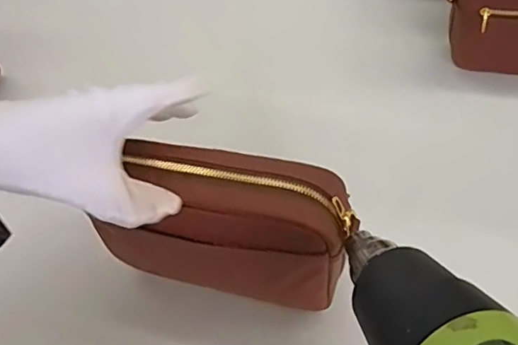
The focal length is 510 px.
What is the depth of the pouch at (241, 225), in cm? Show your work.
Edge pixels: (92, 220), (339, 278)
Real size ≈ 18.5 cm
Size in the image = √((339 − 92)² + (278 − 220)²) = 254 px
Distance from the camera = focal length × real size / size in the image = 510 × 18.5 / 254 = 37.1 cm
